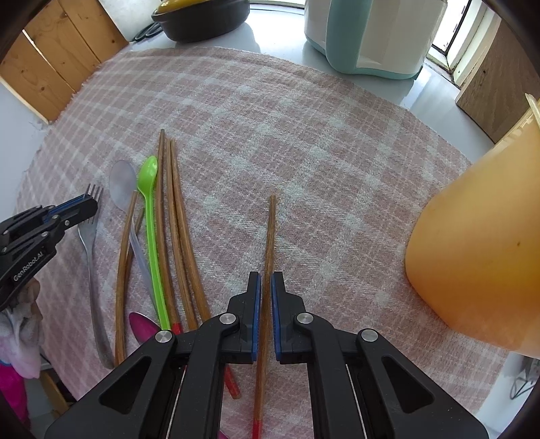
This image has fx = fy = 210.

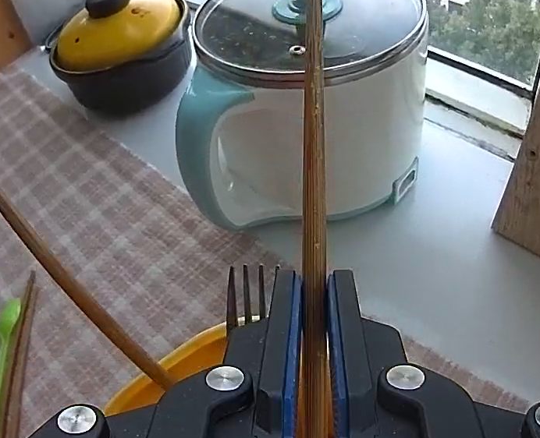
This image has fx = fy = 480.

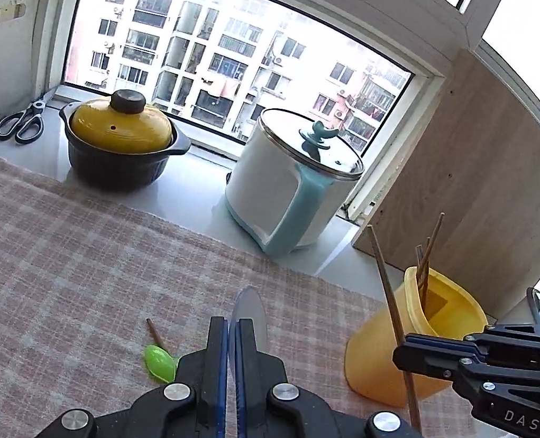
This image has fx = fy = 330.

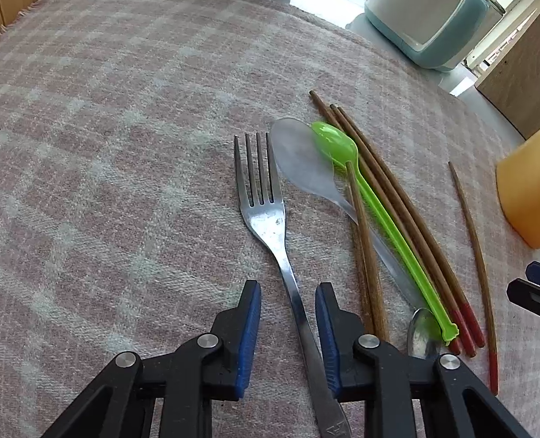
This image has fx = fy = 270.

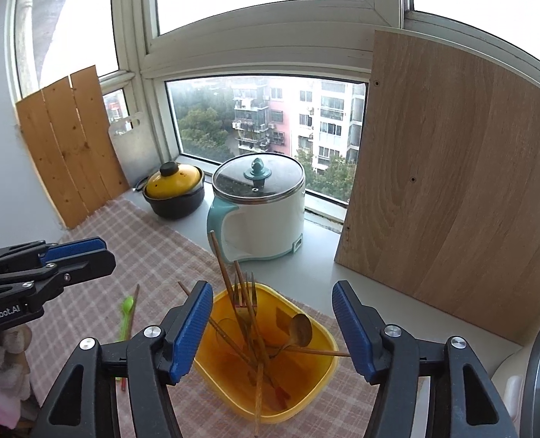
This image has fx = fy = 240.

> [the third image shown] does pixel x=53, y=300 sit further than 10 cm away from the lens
yes
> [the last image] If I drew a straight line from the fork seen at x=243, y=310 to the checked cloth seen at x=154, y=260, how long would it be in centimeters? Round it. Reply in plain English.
A string stretched from the fork seen at x=243, y=310 to the checked cloth seen at x=154, y=260 would measure 31 cm.
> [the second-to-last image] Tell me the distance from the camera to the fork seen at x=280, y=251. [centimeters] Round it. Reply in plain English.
The camera sees the fork seen at x=280, y=251 at a depth of 14 cm.
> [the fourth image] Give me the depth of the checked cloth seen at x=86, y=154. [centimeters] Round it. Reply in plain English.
The distance from the camera to the checked cloth seen at x=86, y=154 is 13 cm.
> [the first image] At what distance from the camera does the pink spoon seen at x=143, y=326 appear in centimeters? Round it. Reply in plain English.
The camera is separated from the pink spoon seen at x=143, y=326 by 12 cm.
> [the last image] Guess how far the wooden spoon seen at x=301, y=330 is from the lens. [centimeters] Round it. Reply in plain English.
The wooden spoon seen at x=301, y=330 is at a depth of 22 cm.
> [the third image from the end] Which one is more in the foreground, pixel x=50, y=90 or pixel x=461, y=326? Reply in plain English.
Checking pixel x=50, y=90 against pixel x=461, y=326, the one with less depth is pixel x=461, y=326.
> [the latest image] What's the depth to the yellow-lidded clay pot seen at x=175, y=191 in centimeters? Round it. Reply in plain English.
The depth of the yellow-lidded clay pot seen at x=175, y=191 is 52 cm.
